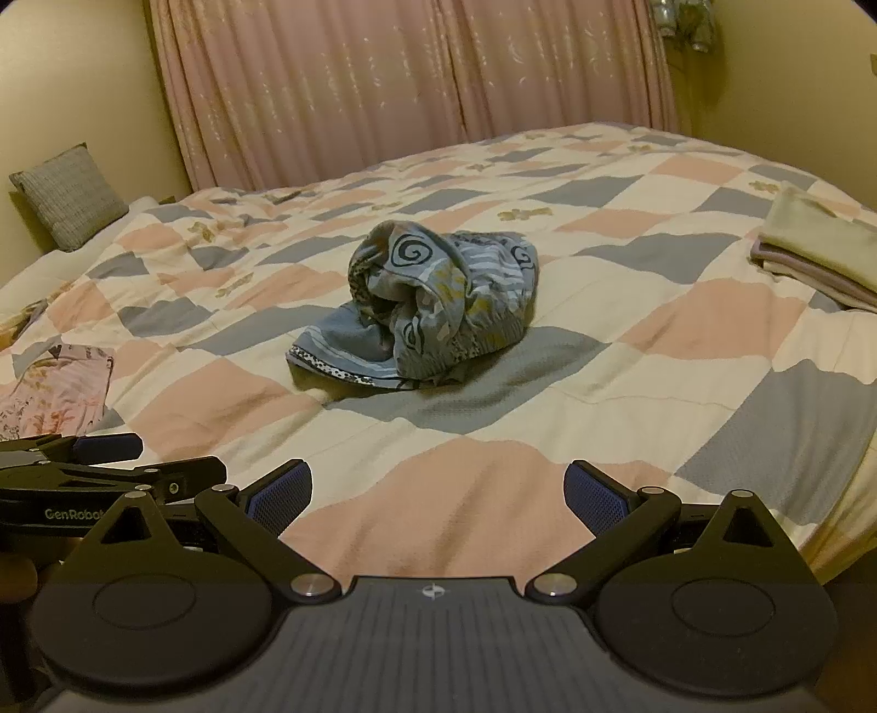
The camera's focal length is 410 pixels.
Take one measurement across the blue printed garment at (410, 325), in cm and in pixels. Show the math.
True size ~ 12.7 cm
Endpoints: (403, 388), (422, 226)
Size in pixels = sqrt((422 - 403)**2 + (388 - 226)**2) = 163 px
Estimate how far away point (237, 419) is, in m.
0.320
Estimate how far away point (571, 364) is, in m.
0.281
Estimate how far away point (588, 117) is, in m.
1.778
